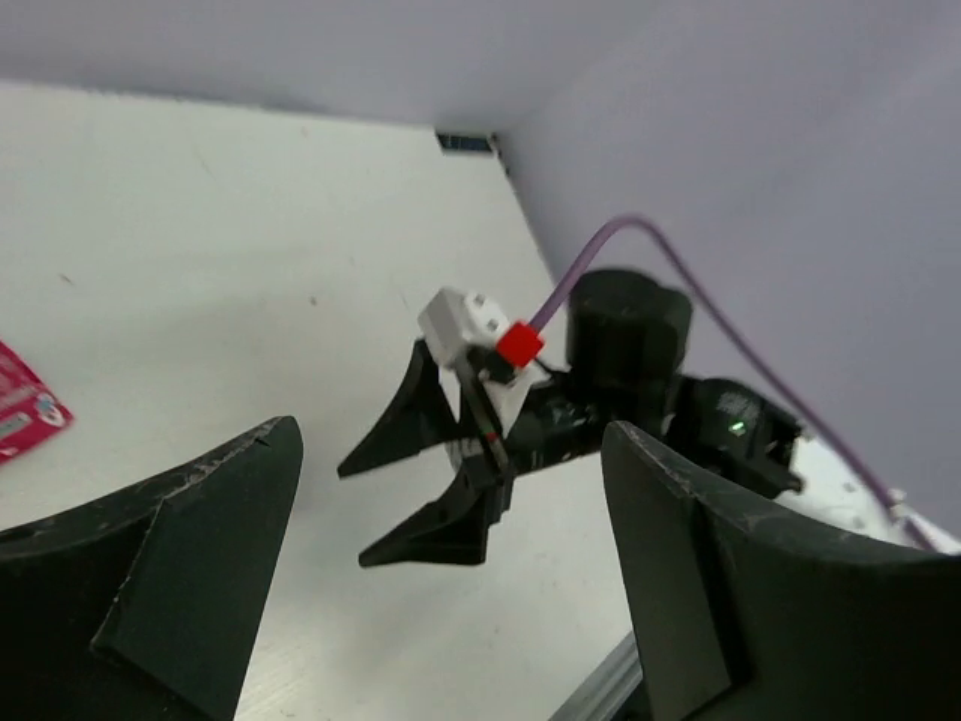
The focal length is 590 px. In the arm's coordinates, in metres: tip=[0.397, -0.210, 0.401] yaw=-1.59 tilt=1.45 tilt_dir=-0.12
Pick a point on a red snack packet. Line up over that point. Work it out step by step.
Red snack packet: at (35, 416)
Going straight down, the gripper lands at: (114, 601)
Error right in the image ≈ -0.084 m
Error up in the image ≈ 0.109 m
Image right, in the arm's axes = (cos(yaw), sin(yaw)) = (cos(-1.59), sin(-1.59)) = (-0.019, -1.000)
Image up, in the arm's axes = (-sin(yaw), cos(yaw)) = (1.000, -0.019)
Move = error right × image right + error up × image up = -0.084 × (-0.019, -1.000) + 0.109 × (1.000, -0.019) = (0.111, 0.082) m
Goal = tip + move = (0.397, -0.210) + (0.111, 0.082) = (0.508, -0.128) m
Distance to move = √(0.111² + 0.082²) = 0.138 m
Lined up to begin with (within 0.02 m)? 0.138 ≥ 0.02, so no
